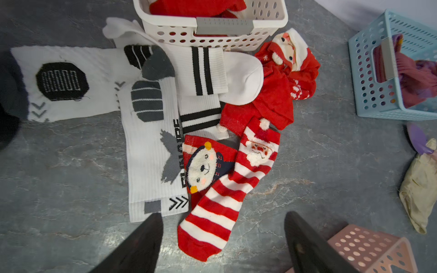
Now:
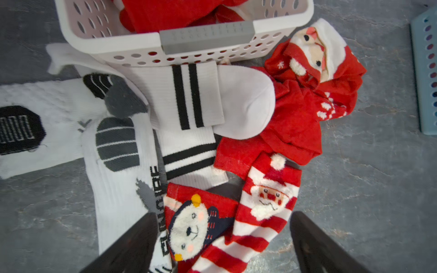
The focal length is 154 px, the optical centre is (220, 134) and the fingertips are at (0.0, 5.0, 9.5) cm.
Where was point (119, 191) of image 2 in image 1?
[147, 138]
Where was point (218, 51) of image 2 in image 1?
[225, 39]
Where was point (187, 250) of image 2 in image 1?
[201, 182]
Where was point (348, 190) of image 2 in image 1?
[311, 151]
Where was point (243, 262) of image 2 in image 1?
[242, 192]
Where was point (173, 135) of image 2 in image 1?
[189, 100]
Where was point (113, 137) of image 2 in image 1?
[145, 95]
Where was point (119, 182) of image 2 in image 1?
[147, 131]
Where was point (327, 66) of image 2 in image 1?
[296, 61]
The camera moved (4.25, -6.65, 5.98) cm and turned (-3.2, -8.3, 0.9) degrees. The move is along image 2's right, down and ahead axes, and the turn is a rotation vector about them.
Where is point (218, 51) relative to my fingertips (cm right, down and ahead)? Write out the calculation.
Match in image 1: (225, 39)
Lens distortion: small
With the camera's turn undone = (225, 39) rotated by (3.2, 8.3, -0.9) degrees = (247, 25)
Parallax in x = 247 - 218 = 29 px
Pixels from centre = 247 - 220 = 27 px
Depth = (focal length · move right - pixels from centre · move ahead) / parallax = (154 · 4.25 - 27 · 5.98) / 29 = (654.5 - 161.46) / 29 = 493.04 / 29 = 17.0 cm
Right of the camera ≈ -0.2 cm
Down from the camera ≈ -8.7 cm
From the fingertips = (right, down, depth) - fingertips = (-0.2, -8.7, 17.0) - (0.0, 5.0, 9.5) = (-0.2, -13.7, 7.5) cm
Between the fingers? no
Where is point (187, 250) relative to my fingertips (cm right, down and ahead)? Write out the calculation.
Match in image 1: (201, 182)
Lens distortion: small
With the camera's turn undone = (201, 182) rotated by (3.2, 8.3, -0.9) degrees = (224, 173)
Parallax in y = 173 - 250 = -77 px
Pixels from centre = 173 - 134 = 39 px
Depth = (focal length · move down - pixels from centre · move ahead) / parallax = (154 · (-6.65) - 39 · 5.98) / (-77) = (-1024.1 - 233.22) / (-77) = -1257.32 / (-77) = 16.3 cm
Right of the camera ≈ -3.5 cm
Down from the camera ≈ 11.5 cm
From the fingertips = (right, down, depth) - fingertips = (-3.5, 11.5, 16.3) - (0.0, 5.0, 9.5) = (-3.5, 6.5, 6.8) cm
Between the fingers? no
